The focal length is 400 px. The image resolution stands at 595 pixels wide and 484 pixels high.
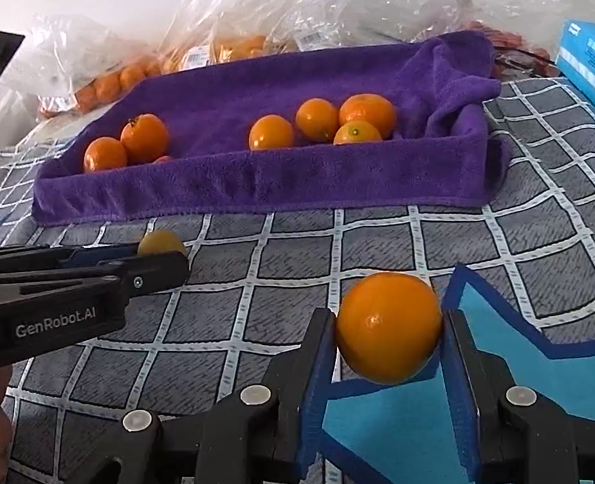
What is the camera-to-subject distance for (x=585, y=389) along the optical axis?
0.113 meters

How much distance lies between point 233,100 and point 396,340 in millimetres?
345

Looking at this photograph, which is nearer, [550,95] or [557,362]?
[557,362]

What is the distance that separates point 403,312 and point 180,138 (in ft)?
0.974

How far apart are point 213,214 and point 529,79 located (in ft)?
1.005

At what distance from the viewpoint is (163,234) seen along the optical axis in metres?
0.217

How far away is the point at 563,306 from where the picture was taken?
0.144m

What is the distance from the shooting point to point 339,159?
21.6 centimetres

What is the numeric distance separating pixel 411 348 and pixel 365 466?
5.2 cm

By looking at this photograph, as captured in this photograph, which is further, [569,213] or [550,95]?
[550,95]

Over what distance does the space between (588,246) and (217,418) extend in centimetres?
17.3

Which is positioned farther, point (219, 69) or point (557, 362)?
point (219, 69)

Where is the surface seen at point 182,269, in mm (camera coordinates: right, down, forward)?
(-61, 15, 204)

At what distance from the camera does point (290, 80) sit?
38.1cm

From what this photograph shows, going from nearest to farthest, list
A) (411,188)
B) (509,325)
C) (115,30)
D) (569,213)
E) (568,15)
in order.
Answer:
(509,325)
(569,213)
(411,188)
(568,15)
(115,30)

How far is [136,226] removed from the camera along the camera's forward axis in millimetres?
259

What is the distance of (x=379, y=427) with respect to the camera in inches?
5.04

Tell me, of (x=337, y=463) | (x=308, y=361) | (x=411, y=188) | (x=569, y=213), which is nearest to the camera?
(x=308, y=361)

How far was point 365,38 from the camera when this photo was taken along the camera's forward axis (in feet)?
1.285

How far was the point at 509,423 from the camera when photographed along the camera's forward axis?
6.7 centimetres

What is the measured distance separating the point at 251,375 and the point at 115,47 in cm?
49.3

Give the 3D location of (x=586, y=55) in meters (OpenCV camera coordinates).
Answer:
(0.245, -0.165, 0.250)

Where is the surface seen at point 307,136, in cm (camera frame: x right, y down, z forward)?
(0.6, -7.6, 28.1)
